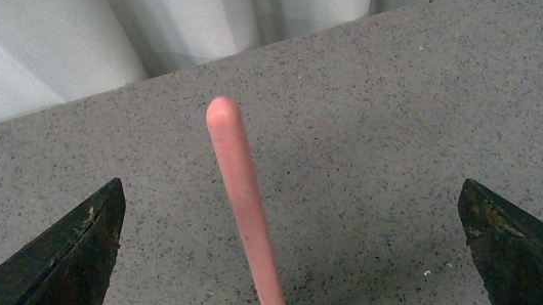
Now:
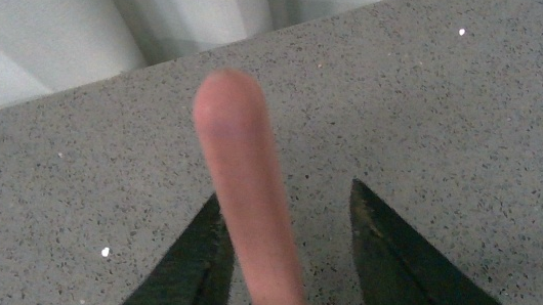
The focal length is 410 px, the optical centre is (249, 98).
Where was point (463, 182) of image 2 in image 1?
[418, 175]
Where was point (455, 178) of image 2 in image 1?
[411, 172]
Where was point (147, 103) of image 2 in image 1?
[149, 111]
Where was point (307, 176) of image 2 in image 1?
[288, 172]
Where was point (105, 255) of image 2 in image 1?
hidden
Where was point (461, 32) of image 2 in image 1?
[420, 48]
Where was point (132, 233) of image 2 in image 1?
[139, 223]
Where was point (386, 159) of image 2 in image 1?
[355, 156]
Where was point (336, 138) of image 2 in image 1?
[313, 140]
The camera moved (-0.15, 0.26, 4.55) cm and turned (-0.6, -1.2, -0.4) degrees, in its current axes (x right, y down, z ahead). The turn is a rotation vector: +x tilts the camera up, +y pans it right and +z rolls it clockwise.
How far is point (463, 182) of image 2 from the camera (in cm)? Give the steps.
Same point in image 1: (418, 175)
Lens distortion: small
Corrected for the turn = (418, 175) rotated by (0.6, 1.2, 0.4) degrees = (427, 172)
Shift in x = 427 - 463 = -36 px
Pixels from centre = 427 - 249 = 178 px
Depth = (focal length * move right - pixels from centre * move ahead) / shift = (410 * (-0.15) - 178 * 4.55) / (-36) = (-61.5 - 809.9) / (-36) = -871.4 / (-36) = 24.2 cm
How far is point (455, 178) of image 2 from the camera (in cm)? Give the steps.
Same point in image 1: (411, 172)
Lens distortion: small
Corrected for the turn = (411, 172) rotated by (0.6, 1.2, 0.4) degrees = (420, 169)
Shift in x = 420 - 455 = -35 px
Pixels from centre = 420 - 249 = 171 px
Depth = (focal length * move right - pixels from centre * move ahead) / shift = (410 * (-0.15) - 171 * 4.55) / (-35) = (-61.5 - 778.05) / (-35) = -839.55 / (-35) = 24.0 cm
